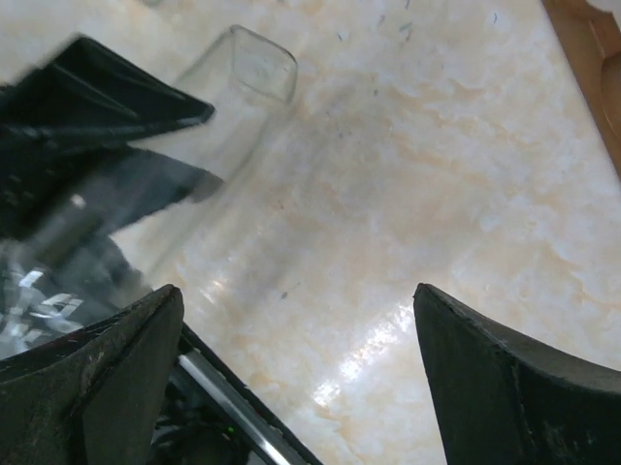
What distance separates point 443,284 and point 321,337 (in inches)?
4.33

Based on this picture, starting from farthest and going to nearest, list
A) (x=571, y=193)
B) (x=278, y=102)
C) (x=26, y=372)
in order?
1. (x=278, y=102)
2. (x=571, y=193)
3. (x=26, y=372)

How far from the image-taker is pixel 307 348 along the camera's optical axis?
0.36 meters

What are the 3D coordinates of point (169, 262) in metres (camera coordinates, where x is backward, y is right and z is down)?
(-0.380, -0.128, 0.027)

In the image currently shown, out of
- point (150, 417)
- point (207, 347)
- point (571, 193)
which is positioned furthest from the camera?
point (207, 347)

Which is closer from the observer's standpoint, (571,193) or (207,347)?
(571,193)

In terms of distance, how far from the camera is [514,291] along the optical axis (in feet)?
1.05

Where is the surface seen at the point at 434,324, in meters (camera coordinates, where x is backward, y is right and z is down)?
(-0.128, 0.038, 0.028)

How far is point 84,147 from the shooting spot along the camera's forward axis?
0.674ft

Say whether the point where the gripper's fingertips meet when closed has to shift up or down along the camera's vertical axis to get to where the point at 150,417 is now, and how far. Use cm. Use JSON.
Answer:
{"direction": "down", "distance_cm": 3.1}

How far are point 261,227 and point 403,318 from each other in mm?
140

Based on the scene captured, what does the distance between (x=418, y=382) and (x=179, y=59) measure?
1.118ft

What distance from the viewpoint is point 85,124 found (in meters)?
0.20

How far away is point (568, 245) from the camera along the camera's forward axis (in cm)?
31.1

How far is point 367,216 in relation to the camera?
340mm

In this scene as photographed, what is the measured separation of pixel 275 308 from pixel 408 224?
133 mm

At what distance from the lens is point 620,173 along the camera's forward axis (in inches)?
11.67

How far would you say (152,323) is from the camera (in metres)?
0.12

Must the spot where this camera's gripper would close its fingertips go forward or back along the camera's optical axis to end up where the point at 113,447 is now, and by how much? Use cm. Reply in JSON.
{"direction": "back", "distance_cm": 5.5}

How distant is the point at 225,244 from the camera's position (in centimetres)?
36.7

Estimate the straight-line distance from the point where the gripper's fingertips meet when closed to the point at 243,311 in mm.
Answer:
231

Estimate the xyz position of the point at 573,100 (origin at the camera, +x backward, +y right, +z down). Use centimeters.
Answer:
(-30.3, 19.2, -9.6)

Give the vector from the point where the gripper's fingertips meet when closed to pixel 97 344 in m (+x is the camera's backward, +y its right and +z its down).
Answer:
(0.059, -0.042, 0.003)

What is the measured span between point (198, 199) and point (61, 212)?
8.1cm

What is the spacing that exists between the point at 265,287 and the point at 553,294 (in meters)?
0.23

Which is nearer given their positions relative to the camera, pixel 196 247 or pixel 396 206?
pixel 396 206
